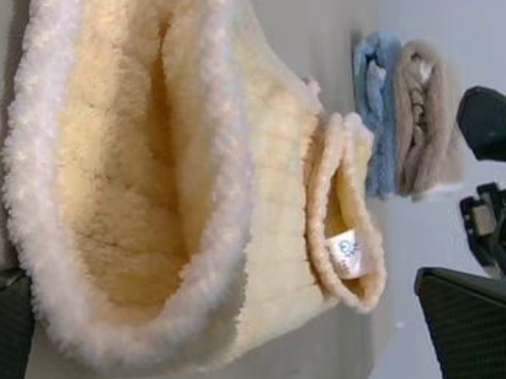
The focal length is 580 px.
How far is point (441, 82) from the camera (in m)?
0.498
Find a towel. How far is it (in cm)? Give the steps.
Location: (428, 140)
Opposite edges: (427, 43), (431, 197)
Apparent span = √((431 - 427)² + (197 - 43)²) = 154 px
Actual span ≈ 13.6 cm
Depth = focal length · actual span / apparent span = 580 · 13.6 / 154 = 51.2 cm
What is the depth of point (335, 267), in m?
0.237
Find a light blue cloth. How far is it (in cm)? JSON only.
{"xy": [377, 53], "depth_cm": 52.0}
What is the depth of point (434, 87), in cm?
49.9
